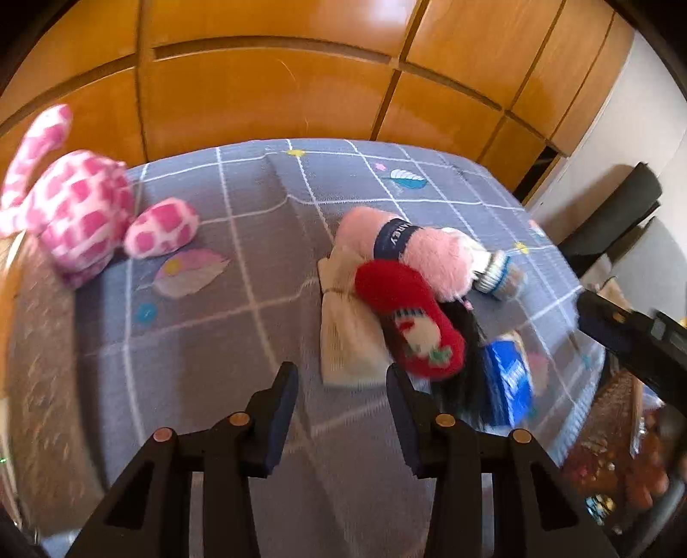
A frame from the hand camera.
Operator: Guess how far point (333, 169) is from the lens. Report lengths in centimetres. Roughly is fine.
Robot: roughly 31 cm
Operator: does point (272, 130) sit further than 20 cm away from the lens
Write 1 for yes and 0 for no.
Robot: 1
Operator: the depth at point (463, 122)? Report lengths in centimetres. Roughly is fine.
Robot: roughly 45 cm
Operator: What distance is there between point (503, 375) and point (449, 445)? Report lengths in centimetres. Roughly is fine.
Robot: roughly 13 cm
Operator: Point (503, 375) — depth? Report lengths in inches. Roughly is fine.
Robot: roughly 6 in
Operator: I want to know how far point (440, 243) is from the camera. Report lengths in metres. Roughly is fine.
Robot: roughly 0.17 m
